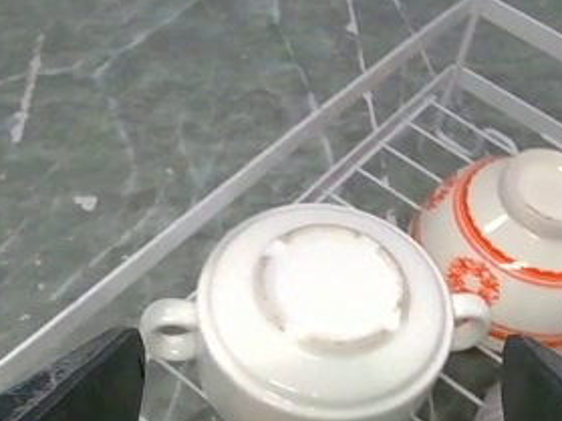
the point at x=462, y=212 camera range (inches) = 14
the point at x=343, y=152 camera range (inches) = 20
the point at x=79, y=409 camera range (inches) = 5
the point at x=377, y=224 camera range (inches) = 14
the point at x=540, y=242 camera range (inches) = 14
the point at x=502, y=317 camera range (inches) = 14
